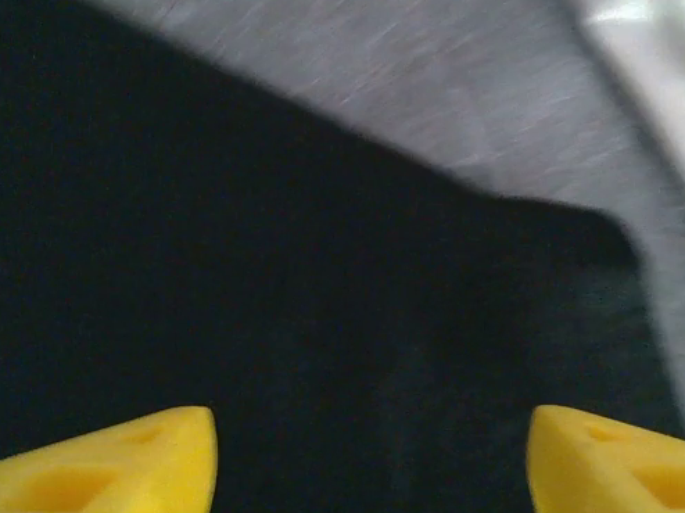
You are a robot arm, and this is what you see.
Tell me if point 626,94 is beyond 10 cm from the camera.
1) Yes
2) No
1
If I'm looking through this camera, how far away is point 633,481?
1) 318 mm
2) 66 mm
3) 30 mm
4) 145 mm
2
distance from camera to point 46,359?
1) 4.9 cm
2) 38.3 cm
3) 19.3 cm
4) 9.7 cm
3
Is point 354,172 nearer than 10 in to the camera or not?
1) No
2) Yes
2
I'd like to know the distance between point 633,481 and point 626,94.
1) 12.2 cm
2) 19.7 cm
1
